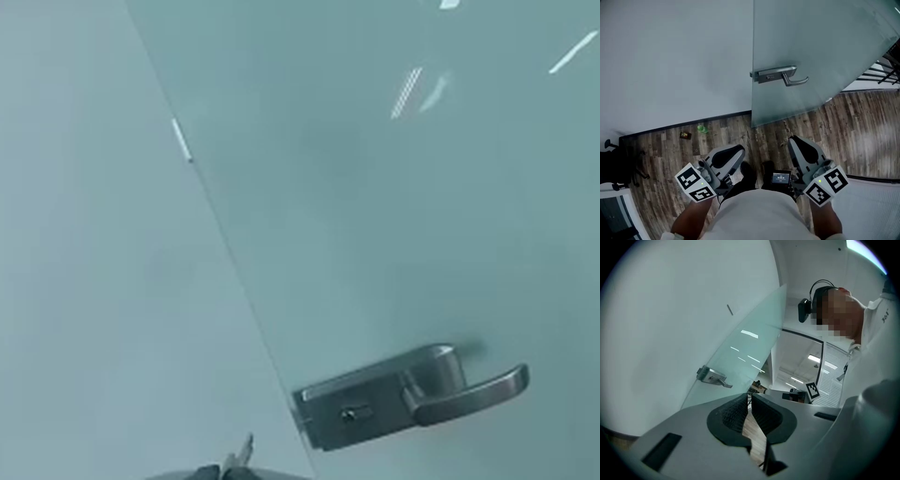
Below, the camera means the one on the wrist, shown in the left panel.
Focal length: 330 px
**Please tell me the depth of the surface at (363, 113) as seen from the camera. (in inches) Tell me briefly.**
Roughly 14.0 inches.

**Measured from the camera, is the surface at (453, 188) farther than the surface at (47, 40)? (yes/no)**
no

**Tell me the distance between the camera and the surface at (207, 86). (in inches) Tell me briefly.**
Looks like 14.9 inches.

